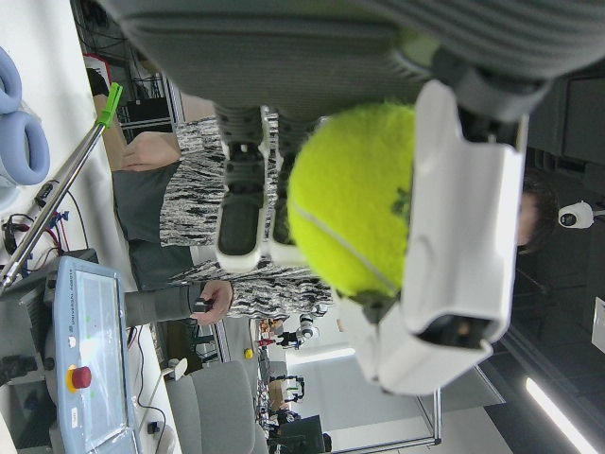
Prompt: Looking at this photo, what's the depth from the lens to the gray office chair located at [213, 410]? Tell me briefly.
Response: 206.8 centimetres from the camera.

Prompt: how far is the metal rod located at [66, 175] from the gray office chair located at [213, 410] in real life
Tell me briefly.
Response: Roughly 158.0 centimetres.

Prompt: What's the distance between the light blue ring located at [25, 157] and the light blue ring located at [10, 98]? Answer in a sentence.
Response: It's about 7.2 centimetres.

